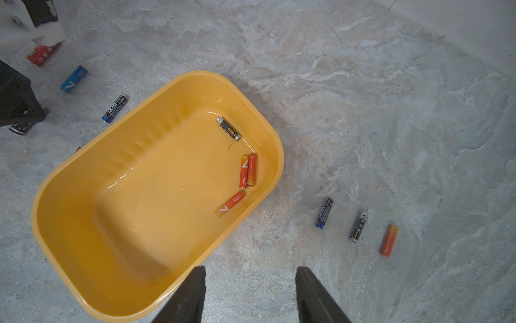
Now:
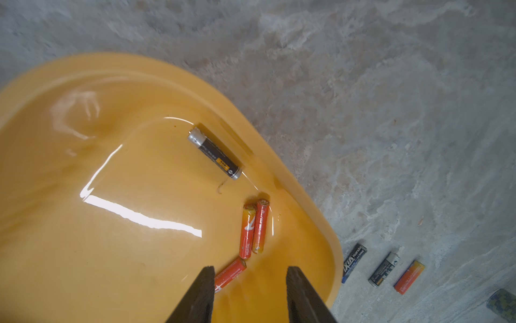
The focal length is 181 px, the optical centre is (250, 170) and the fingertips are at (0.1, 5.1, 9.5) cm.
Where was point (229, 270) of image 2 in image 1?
[233, 197]
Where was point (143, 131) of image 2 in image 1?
[198, 117]
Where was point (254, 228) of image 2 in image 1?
[248, 168]
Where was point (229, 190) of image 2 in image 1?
[234, 149]
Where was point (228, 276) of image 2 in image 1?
[233, 201]
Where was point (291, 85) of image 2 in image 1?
[264, 104]
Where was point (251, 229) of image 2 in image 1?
[246, 167]
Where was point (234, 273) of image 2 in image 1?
[236, 199]
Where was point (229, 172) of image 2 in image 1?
[234, 135]
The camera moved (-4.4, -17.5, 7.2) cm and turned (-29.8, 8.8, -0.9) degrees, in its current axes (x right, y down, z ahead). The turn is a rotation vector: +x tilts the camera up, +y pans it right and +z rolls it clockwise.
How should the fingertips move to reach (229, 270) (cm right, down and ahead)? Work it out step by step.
Same point in image 1: (233, 197)
Lens distortion: small
Without the rotation = (233, 197) rotated by (29.8, -8.8, 0.9) degrees = (202, 98)
Parallax in y = 98 - 270 = -172 px
Pixels from centre = 98 - 170 = -72 px
Depth = (focal length * move down - pixels from centre * move ahead) / parallax = (181 * (-17.5) - (-72) * 7.2) / (-172) = (-3167.5 - (-518.4)) / (-172) = -2649.1 / (-172) = 15.4 cm
Right of the camera: about -1.7 cm
Down from the camera: about 7.9 cm
From the fingertips = (right, down, depth) - fingertips = (-1.7, 7.9, 15.4) - (0.1, 5.1, 9.5) = (-1.8, 2.8, 5.9) cm
Between the fingers? no
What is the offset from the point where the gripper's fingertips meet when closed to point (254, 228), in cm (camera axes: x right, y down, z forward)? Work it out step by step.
Same point in image 1: (248, 168)
Lens distortion: small
Without the rotation = (248, 168) rotated by (29.8, -8.8, 0.9) degrees = (218, 62)
Parallax in y = 62 - 228 = -166 px
Pixels from centre = 62 - 170 = -108 px
Depth = (focal length * move down - pixels from centre * move ahead) / parallax = (181 * (-17.5) - (-108) * 7.2) / (-166) = (-3167.5 - (-777.6)) / (-166) = -2389.9 / (-166) = 14.4 cm
Right of the camera: about 0.3 cm
Down from the camera: about 4.3 cm
From the fingertips = (right, down, depth) - fingertips = (0.3, 4.3, 14.4) - (0.1, 5.1, 9.5) = (0.2, -0.8, 4.9) cm
Between the fingers? no
